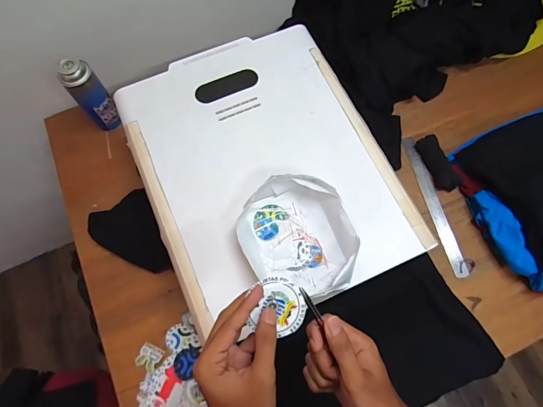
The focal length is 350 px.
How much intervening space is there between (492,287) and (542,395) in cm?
101.6

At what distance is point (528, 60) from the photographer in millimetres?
865

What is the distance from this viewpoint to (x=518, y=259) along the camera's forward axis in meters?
0.669

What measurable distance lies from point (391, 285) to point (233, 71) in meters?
0.509

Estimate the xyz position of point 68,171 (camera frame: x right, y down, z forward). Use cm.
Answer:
(-45.7, -7.1, 79.1)

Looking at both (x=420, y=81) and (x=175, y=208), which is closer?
(x=175, y=208)

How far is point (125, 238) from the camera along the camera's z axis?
725mm

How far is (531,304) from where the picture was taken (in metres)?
0.683

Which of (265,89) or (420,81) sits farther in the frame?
(420,81)

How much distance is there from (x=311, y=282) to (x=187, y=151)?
1.007 feet

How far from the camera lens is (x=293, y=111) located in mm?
632

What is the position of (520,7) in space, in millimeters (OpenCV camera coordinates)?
(600, -474, 840)

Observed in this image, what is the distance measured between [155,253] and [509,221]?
70.5cm

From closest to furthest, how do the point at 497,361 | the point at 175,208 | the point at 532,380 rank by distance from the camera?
the point at 175,208 → the point at 497,361 → the point at 532,380

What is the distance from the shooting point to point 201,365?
32.6 cm

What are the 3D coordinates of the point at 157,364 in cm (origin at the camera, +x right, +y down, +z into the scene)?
(-20.9, 29.4, 64.1)

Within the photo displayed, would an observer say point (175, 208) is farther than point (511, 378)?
No

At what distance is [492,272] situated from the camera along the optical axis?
0.704 meters

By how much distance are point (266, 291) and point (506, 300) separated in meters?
0.583

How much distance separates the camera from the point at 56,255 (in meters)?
1.477

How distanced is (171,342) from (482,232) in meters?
0.655

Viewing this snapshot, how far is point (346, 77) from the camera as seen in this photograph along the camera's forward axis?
0.803 m

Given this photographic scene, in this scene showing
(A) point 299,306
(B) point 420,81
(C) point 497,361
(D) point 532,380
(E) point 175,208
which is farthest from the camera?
(D) point 532,380
